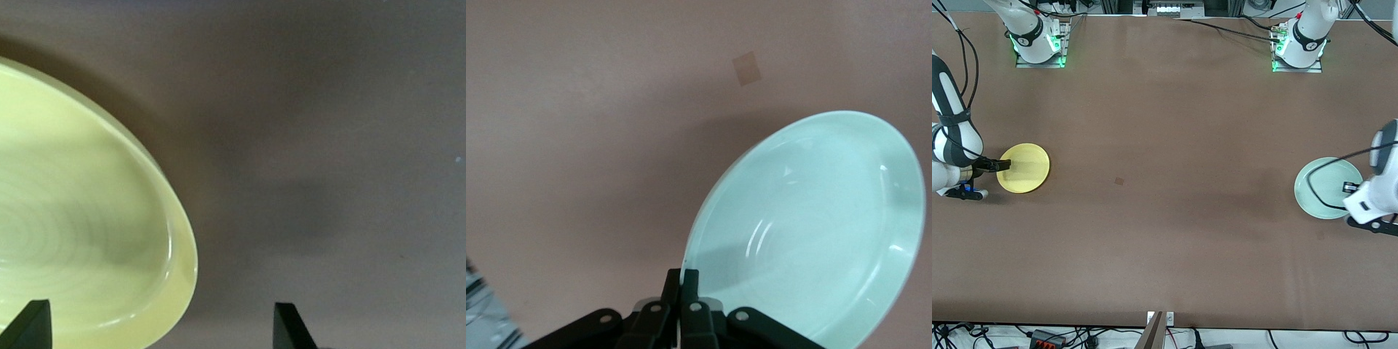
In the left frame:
Tell me the sideways offset of the yellow plate at (5, 218) relative to the end effector.
A. left 7.1 cm
B. right 7.1 cm
=> A
wrist camera vertical offset from the gripper's centerline to the yellow plate at (5, 218)
A. up 3.6 cm
B. down 3.6 cm
=> A
how far do the fingers have to go forward to get to the yellow plate at (5, 218)
=> 1.5 cm
